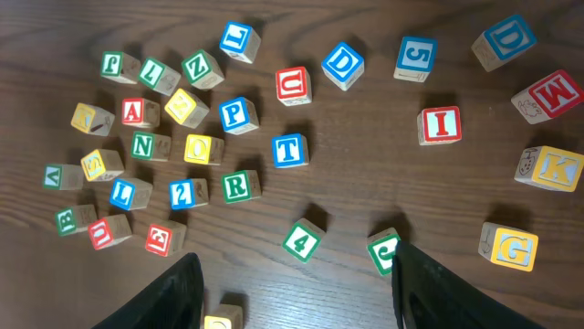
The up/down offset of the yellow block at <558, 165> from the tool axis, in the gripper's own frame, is 3 centimeters down.
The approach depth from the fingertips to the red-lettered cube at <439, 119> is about 18 centimeters.
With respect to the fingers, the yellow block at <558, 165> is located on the right.
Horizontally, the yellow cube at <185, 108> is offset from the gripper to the left.
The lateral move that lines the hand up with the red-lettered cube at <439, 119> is 13 centimeters to the right.
